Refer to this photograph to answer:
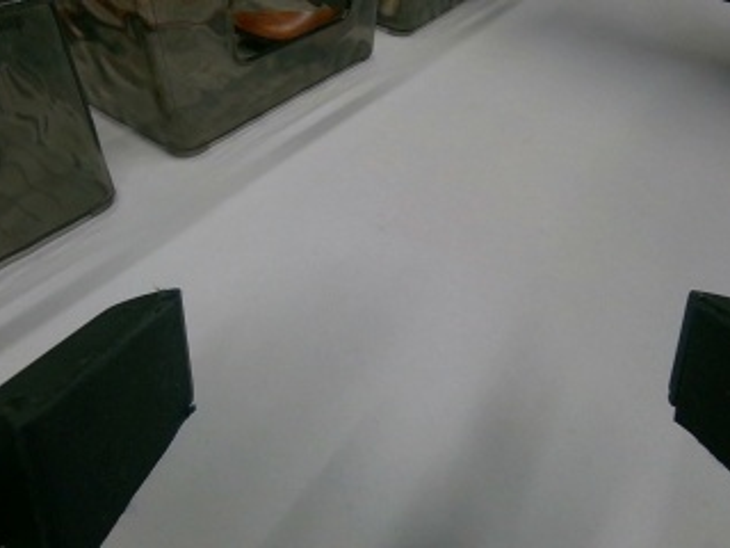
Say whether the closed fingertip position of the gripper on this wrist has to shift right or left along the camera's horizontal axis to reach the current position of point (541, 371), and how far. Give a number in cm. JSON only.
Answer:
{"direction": "right", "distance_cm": 4.6}

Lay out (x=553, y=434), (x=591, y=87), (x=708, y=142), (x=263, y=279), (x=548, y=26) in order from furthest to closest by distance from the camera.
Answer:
1. (x=548, y=26)
2. (x=591, y=87)
3. (x=708, y=142)
4. (x=263, y=279)
5. (x=553, y=434)

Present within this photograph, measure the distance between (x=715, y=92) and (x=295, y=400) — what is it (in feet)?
1.135

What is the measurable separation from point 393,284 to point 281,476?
0.259ft

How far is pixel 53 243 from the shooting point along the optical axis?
0.185m

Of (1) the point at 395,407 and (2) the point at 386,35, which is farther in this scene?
(2) the point at 386,35

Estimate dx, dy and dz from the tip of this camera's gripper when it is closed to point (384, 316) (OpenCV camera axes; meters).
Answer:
(-0.007, 0.007, 0.063)

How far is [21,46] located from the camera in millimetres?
145

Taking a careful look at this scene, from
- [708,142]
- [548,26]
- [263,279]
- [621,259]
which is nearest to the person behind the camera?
[263,279]

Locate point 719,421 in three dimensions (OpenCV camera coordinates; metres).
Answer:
(0.057, 0.024, 0.077)

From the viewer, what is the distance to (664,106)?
30.1 centimetres

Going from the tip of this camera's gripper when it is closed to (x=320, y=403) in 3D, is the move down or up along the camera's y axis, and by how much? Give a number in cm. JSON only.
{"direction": "down", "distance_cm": 3.2}

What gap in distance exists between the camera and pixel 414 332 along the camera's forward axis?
0.565ft

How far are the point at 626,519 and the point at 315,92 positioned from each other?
0.237m

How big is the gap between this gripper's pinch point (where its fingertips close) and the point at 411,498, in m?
0.059

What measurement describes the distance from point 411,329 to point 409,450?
0.142 feet

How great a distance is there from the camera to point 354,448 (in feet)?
0.470

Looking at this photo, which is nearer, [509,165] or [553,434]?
[553,434]

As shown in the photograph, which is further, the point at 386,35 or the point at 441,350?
the point at 386,35

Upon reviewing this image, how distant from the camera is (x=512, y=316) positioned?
7.10 inches

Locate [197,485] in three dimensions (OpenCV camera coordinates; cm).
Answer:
(-4.5, 5.6, 13.3)

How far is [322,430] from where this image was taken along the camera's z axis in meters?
0.146

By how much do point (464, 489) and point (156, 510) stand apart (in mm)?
82

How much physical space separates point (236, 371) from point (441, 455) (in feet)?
0.223

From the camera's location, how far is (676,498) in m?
0.140

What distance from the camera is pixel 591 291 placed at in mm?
192

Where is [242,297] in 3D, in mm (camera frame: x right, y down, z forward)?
(-43, 8, 176)
